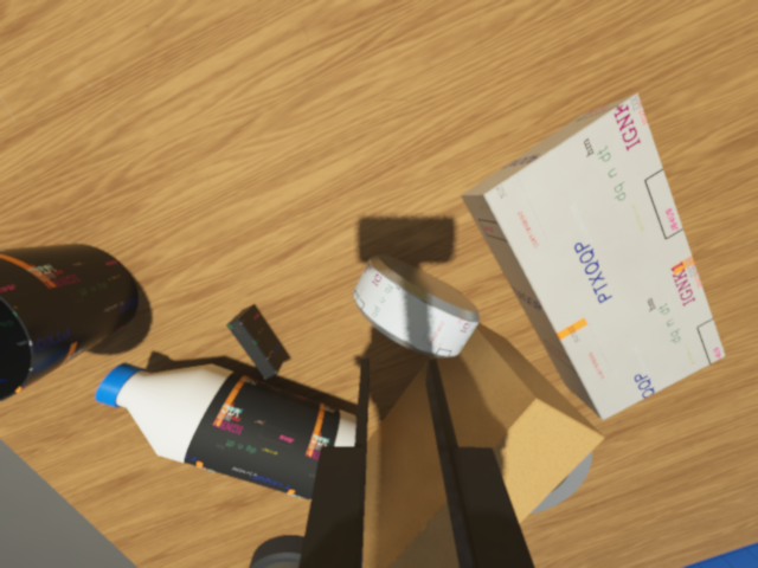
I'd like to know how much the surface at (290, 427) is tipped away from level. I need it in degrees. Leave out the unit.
59
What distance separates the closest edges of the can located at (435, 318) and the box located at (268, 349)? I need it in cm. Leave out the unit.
8.5
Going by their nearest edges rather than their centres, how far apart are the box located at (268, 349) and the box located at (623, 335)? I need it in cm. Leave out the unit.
18.9
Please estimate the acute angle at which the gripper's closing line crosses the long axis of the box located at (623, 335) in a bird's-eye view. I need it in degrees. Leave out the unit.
56
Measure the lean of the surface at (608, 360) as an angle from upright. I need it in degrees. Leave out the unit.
90
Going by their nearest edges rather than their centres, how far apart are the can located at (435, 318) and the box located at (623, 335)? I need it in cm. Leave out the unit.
3.9
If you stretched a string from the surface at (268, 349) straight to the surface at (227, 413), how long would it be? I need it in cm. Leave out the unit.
5.1
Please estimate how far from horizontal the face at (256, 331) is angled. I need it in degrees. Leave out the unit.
89
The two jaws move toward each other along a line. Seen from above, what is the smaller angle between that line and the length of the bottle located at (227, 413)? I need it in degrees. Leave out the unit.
25
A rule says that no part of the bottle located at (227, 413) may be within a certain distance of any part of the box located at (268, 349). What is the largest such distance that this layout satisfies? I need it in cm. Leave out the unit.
1.1
